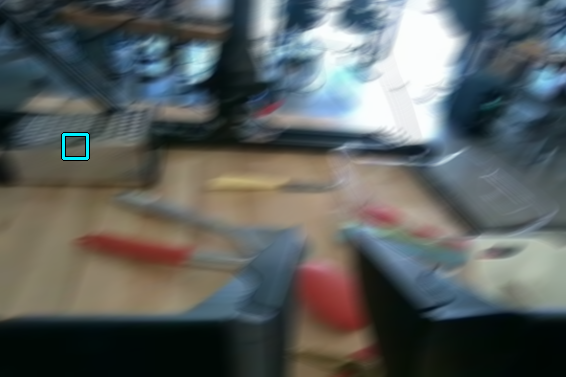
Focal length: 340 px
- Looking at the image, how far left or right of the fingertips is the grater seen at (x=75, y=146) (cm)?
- 29.8 centimeters to the left.
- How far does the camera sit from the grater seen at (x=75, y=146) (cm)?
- ~43.6 centimeters.
